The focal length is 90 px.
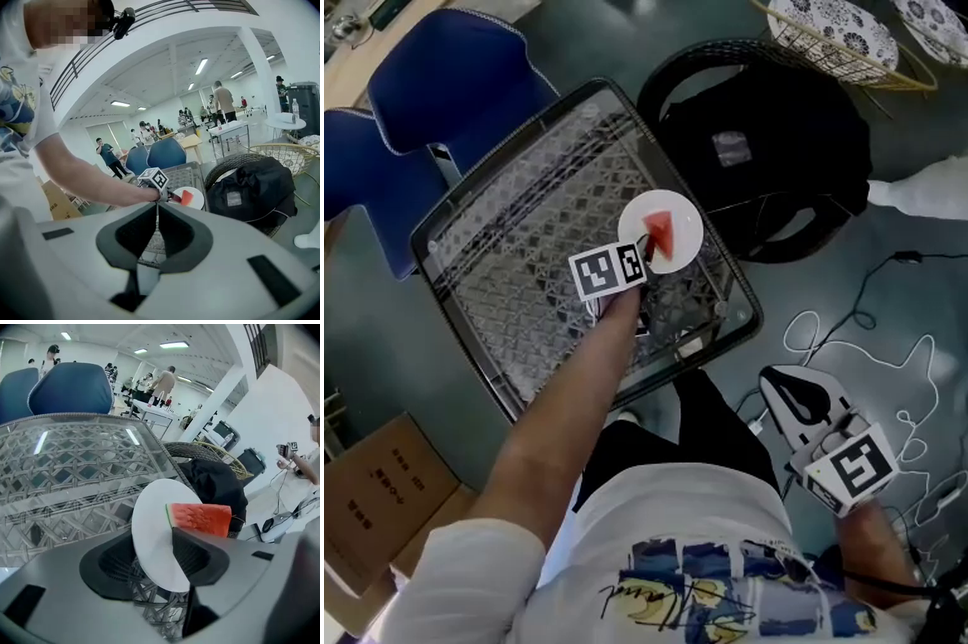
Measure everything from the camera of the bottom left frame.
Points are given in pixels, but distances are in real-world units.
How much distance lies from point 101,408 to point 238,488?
813mm

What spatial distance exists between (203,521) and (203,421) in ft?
8.17

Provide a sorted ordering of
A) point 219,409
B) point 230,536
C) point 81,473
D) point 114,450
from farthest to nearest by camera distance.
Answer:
point 219,409, point 230,536, point 114,450, point 81,473

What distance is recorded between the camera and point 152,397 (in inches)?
43.98

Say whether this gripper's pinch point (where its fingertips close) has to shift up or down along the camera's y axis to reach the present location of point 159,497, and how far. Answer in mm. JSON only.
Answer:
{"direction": "up", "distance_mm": 35}

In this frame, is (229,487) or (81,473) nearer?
(81,473)

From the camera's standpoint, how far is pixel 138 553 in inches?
3.15

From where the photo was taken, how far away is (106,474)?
14.7 centimetres

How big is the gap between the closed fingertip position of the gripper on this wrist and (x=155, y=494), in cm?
3.9

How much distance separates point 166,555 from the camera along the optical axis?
9.1 centimetres

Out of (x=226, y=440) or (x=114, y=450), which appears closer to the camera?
(x=114, y=450)

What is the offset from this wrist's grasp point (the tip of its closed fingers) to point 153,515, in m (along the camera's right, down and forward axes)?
(-0.008, -0.015, -0.005)

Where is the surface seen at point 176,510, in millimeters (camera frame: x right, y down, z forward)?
(20, 31, 111)

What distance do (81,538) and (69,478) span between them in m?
0.09

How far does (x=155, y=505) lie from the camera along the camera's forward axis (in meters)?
0.11

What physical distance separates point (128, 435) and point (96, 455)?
0.12 meters

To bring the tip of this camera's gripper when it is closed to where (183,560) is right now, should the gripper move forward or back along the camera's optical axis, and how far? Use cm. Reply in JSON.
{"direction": "back", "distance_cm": 3.5}

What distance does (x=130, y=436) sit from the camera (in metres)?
0.24

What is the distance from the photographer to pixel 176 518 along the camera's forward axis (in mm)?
109

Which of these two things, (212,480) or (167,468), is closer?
(167,468)

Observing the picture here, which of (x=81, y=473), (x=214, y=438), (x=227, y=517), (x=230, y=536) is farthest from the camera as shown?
(x=214, y=438)

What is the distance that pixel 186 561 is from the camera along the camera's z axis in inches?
2.85

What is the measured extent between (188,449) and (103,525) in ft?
1.62

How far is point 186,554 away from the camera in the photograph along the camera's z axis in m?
0.07

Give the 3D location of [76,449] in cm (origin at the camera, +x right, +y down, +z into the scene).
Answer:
(-16.4, -6.9, 14.2)

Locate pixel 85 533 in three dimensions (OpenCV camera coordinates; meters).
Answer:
(-0.090, 0.062, 0.089)

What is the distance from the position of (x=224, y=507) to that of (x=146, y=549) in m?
0.10
